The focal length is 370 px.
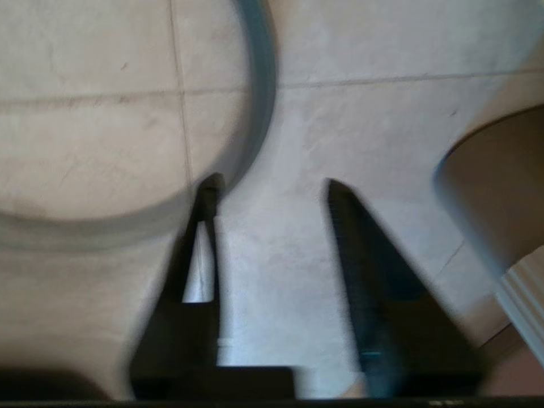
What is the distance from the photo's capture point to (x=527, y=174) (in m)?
0.268

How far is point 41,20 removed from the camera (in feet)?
0.569

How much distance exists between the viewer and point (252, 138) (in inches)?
10.17

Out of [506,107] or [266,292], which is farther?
[266,292]

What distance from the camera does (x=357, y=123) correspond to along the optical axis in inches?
10.70

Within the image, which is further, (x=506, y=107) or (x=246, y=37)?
(x=506, y=107)

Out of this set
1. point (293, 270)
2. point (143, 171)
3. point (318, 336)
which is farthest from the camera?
point (318, 336)

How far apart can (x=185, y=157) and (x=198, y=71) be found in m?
0.067

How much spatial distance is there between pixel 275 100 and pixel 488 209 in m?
0.181

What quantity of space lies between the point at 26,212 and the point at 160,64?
0.160 metres

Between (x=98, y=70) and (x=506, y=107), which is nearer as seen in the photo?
(x=98, y=70)

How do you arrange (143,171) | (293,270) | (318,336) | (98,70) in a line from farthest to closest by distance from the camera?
(318,336)
(293,270)
(143,171)
(98,70)

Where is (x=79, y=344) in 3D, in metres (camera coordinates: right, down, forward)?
(-0.236, 0.172, 0.427)

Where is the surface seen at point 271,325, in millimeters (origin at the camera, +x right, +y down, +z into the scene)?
(-3, 169, 505)

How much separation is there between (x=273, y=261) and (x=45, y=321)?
0.255 metres

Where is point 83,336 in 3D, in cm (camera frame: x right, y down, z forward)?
(-22.5, 15.8, 41.5)

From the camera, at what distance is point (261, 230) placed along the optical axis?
341 millimetres

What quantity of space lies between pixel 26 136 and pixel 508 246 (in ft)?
1.086

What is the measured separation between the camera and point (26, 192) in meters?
0.248

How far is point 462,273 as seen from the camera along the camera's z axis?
20.20 inches

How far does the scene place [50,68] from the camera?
0.627ft

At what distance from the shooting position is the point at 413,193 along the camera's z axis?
35.2 cm

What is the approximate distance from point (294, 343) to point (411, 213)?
0.307m
